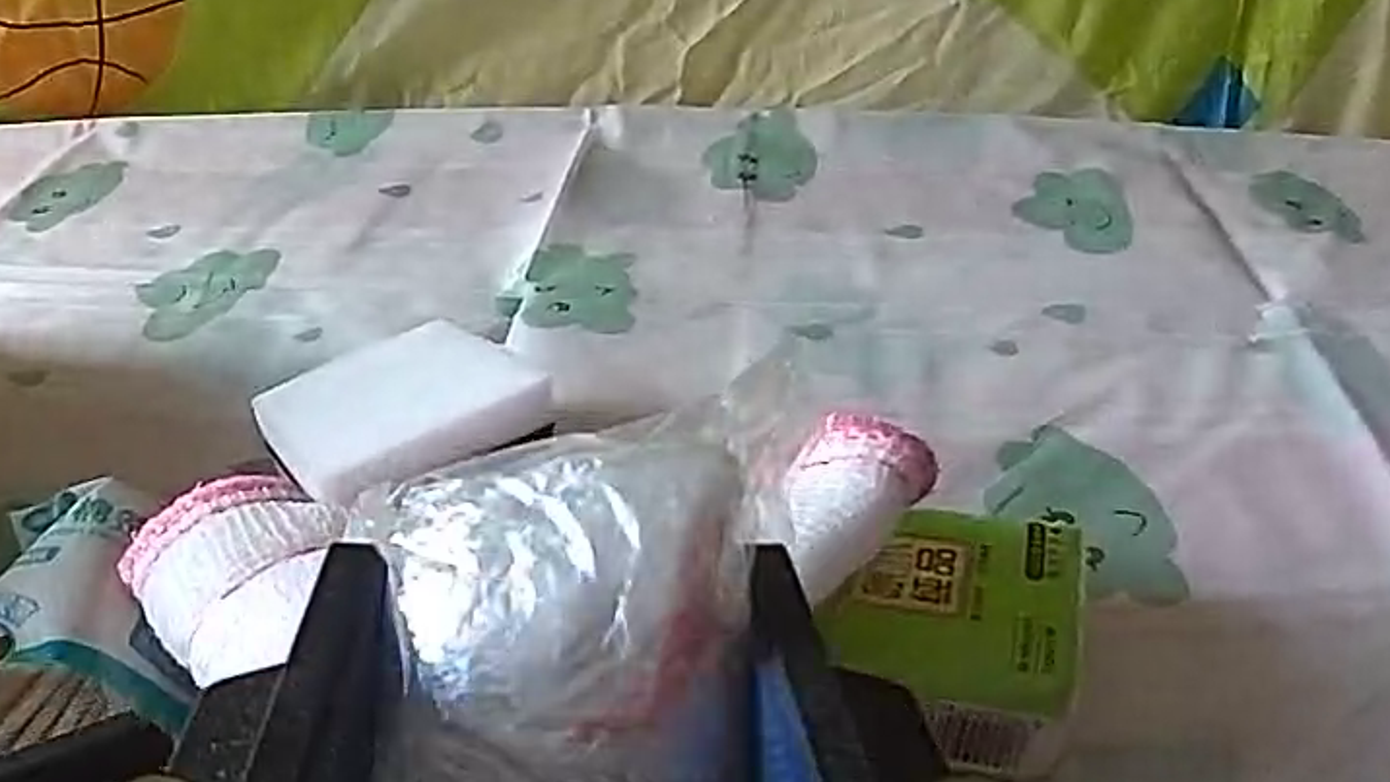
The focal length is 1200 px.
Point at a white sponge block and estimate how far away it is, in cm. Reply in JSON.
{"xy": [420, 402], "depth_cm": 25.2}
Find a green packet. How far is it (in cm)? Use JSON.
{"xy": [959, 612], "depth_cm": 19.1}
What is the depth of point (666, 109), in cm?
48.9
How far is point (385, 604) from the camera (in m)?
0.110
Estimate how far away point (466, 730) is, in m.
0.101
